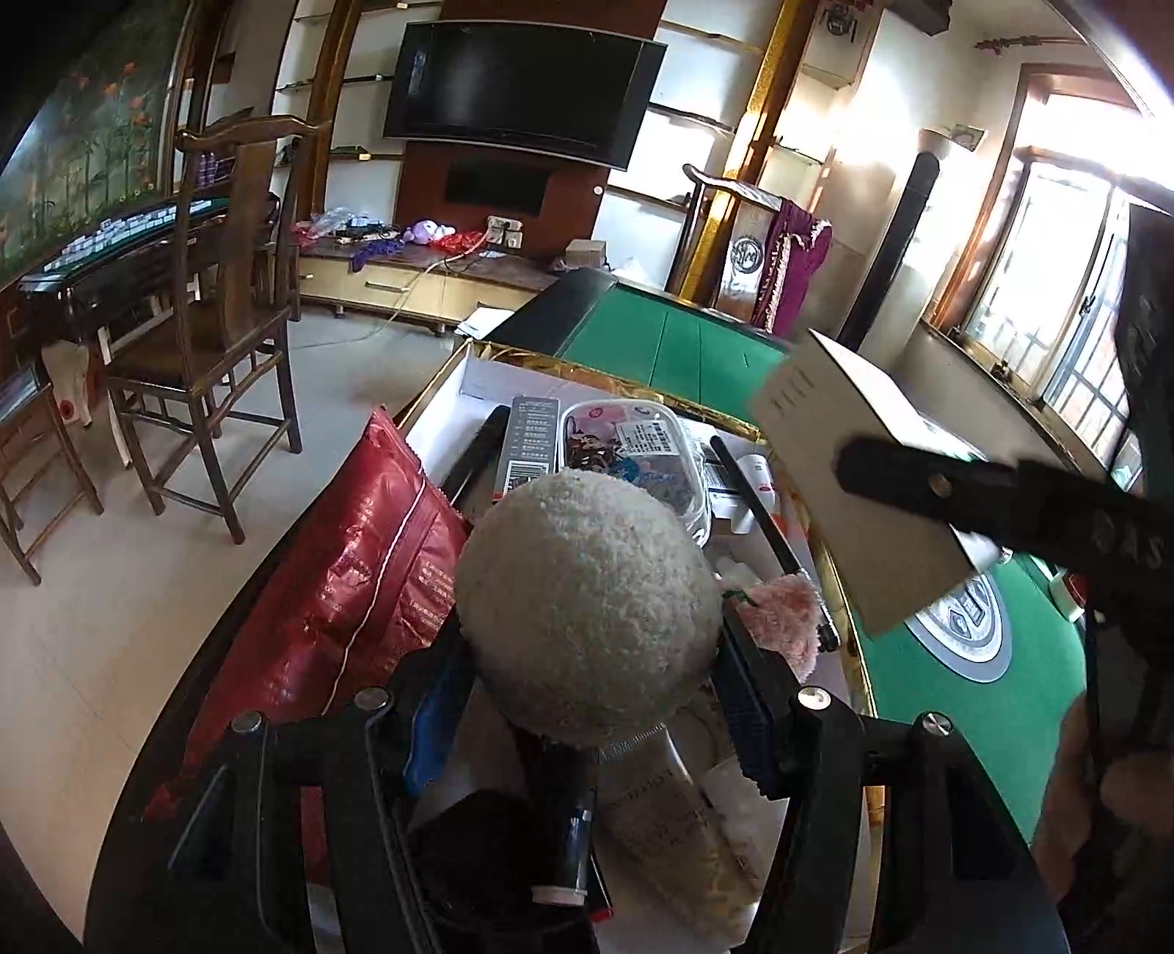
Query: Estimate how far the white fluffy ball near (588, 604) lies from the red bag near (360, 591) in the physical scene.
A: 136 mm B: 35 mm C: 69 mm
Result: C: 69 mm
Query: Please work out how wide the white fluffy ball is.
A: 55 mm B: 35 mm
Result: A: 55 mm
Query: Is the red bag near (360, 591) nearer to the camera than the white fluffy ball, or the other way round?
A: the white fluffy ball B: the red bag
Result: A: the white fluffy ball
